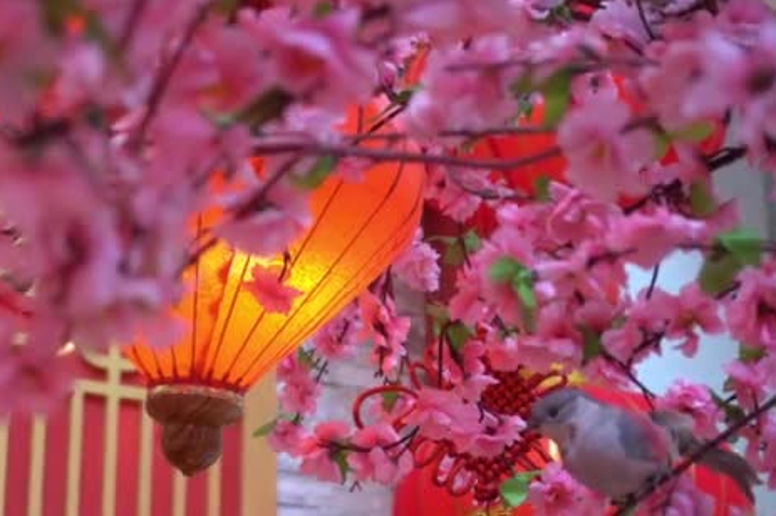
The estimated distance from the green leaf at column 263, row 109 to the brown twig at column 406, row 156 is 10 centimeters.
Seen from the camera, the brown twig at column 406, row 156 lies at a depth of 123 centimeters.
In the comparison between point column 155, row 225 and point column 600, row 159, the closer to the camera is point column 155, row 225.
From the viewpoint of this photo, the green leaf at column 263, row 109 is 117 centimeters away.
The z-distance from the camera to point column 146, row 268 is 109 centimeters.
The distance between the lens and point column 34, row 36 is 103 centimeters.
